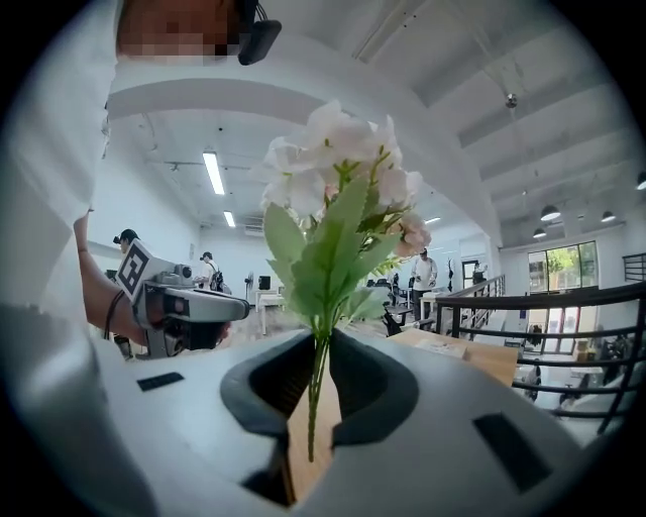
In camera coordinates, the surface at column 183, row 220 has a depth of 3.6 m.
In camera coordinates, the surface at column 239, row 128 has a depth of 1.8 m.
In camera coordinates, the surface at column 226, row 188 has a depth of 3.3 m.
In camera coordinates, the surface at column 455, row 273 has a depth of 4.1 m.
In camera coordinates, the surface at column 223, row 206 has a depth of 4.1 m.
In camera coordinates, the surface at column 464, row 234 has a depth of 3.9 m.
